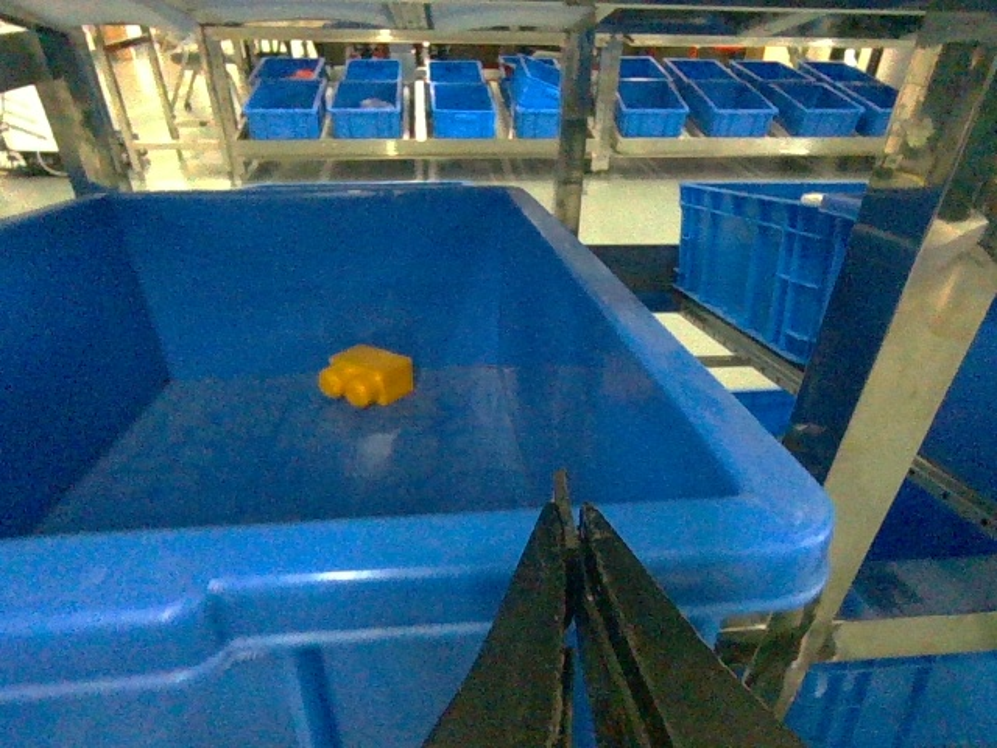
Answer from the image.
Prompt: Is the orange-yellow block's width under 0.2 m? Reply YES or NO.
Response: YES

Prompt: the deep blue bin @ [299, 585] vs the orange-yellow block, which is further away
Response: the orange-yellow block

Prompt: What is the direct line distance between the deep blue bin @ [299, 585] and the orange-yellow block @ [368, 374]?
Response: ~0.42 m

